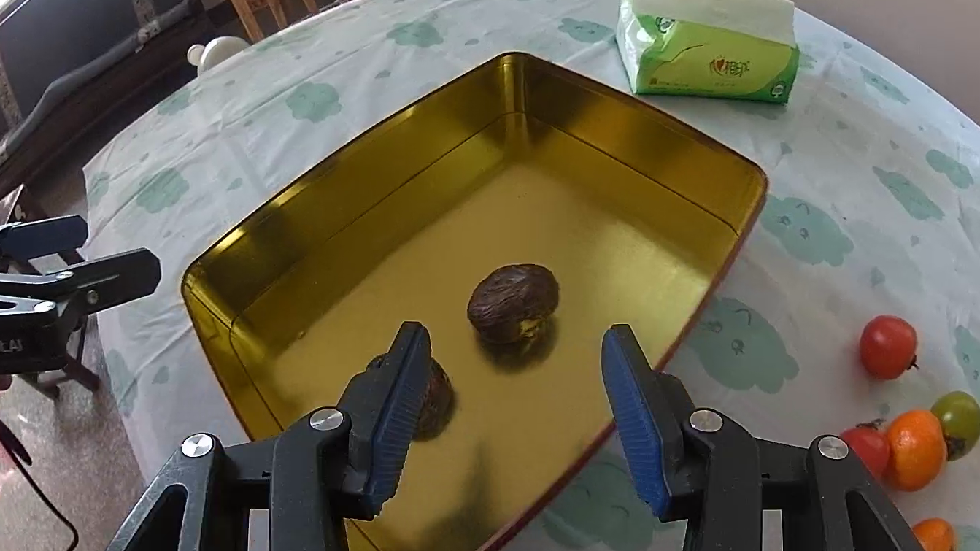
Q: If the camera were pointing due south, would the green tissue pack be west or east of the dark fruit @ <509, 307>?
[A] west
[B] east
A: A
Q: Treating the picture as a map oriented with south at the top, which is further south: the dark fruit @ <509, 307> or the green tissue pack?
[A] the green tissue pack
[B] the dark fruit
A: A
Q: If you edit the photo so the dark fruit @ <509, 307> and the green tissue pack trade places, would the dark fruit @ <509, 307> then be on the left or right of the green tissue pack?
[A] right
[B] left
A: A
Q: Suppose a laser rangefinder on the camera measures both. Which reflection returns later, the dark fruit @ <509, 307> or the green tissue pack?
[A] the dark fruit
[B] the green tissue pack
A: B
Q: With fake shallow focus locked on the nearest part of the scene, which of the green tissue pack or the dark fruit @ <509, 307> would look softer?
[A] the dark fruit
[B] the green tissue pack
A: B
